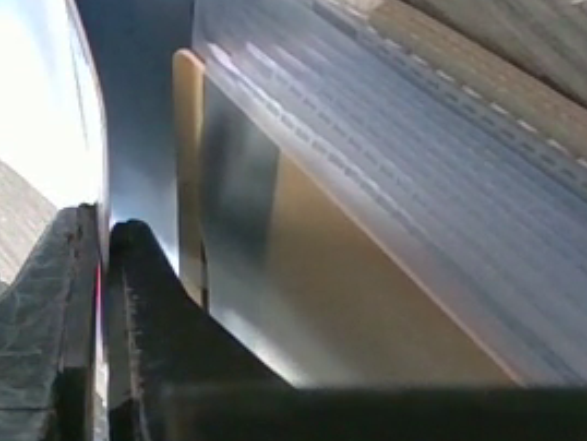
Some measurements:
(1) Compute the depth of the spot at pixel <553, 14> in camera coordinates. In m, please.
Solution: 0.084 m
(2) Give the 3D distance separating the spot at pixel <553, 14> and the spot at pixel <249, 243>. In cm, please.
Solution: 6.6 cm
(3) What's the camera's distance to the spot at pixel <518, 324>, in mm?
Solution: 115 mm
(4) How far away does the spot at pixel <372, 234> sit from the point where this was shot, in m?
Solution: 0.121 m
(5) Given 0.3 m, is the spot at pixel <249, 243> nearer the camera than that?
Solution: Yes
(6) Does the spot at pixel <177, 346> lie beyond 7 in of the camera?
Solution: No
